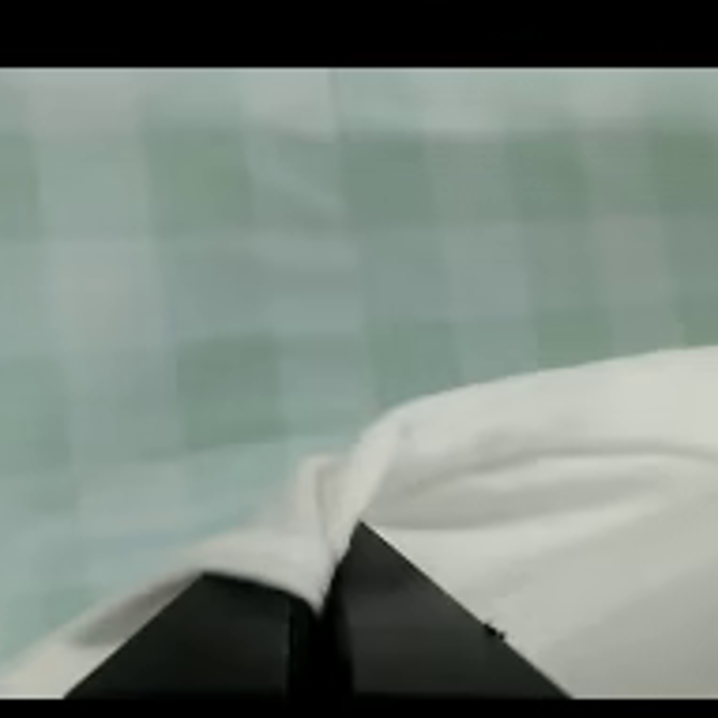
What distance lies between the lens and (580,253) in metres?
0.40

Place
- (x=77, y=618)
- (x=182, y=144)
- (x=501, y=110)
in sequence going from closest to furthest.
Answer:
(x=77, y=618), (x=182, y=144), (x=501, y=110)

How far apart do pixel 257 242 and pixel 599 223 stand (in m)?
0.16

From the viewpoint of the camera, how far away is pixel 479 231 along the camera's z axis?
380mm

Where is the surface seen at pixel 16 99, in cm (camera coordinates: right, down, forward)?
(-11.9, -9.1, 31.5)

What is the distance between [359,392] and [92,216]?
0.12 metres

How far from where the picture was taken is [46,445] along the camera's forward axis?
30.0 centimetres

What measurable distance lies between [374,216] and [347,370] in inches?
2.51

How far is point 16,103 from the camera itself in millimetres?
315

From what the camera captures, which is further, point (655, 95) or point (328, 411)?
point (655, 95)

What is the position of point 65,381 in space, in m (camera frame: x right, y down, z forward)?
(-0.100, 0.008, 0.306)

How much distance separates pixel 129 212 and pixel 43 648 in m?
0.15

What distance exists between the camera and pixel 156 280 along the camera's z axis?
0.32 metres

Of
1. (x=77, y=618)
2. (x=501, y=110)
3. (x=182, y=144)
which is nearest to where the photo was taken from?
(x=77, y=618)

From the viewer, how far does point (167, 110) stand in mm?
336

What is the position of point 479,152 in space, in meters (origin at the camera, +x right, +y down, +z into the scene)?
(0.050, -0.087, 0.386)

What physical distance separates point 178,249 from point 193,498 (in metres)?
0.09

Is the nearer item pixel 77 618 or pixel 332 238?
pixel 77 618

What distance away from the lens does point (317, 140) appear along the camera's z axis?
1.173 feet

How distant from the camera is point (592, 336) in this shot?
0.39 metres

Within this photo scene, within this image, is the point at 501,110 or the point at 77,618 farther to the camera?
the point at 501,110

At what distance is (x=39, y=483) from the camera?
0.975ft

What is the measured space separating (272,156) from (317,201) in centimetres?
2.4
